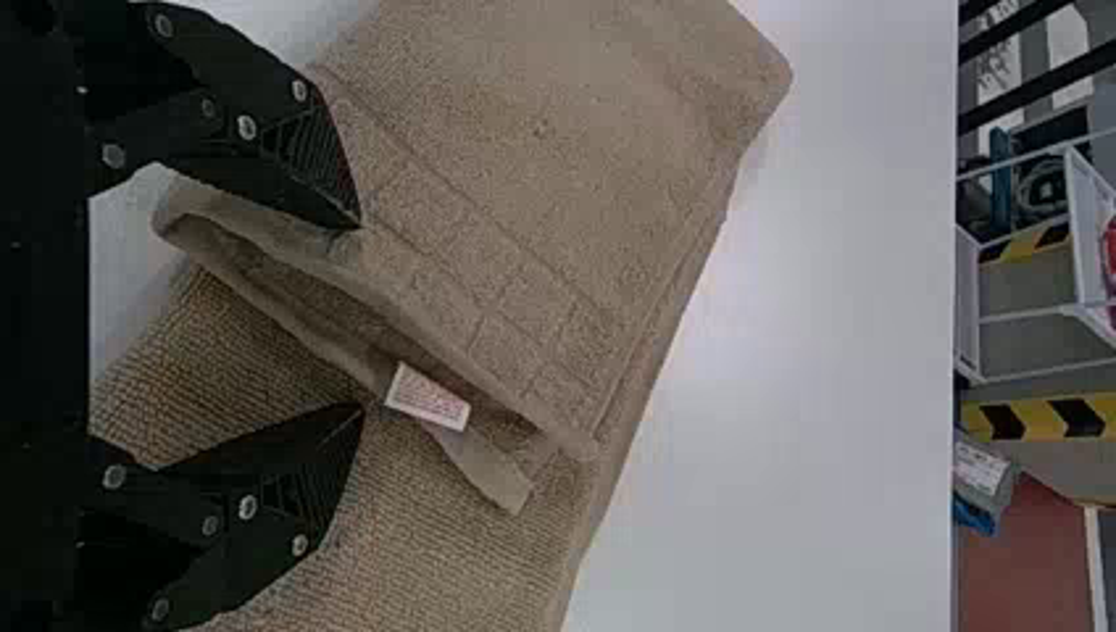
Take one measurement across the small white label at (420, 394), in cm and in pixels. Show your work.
Real size ≈ 2.7 cm
Opposite edges: (392, 383), (468, 414)
Size in pixels = √((468 - 392)² + (414 - 383)²) = 82 px
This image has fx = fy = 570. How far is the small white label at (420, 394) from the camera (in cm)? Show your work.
Depth = focal length · real size / size in pixels = 570 · 2.7 / 82 = 18.8 cm
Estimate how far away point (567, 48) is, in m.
0.26
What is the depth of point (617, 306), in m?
0.24
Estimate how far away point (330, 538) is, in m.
0.18
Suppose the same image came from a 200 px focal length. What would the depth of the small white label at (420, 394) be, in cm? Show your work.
Depth = focal length · real size / size in pixels = 200 · 2.7 / 82 = 6.6 cm
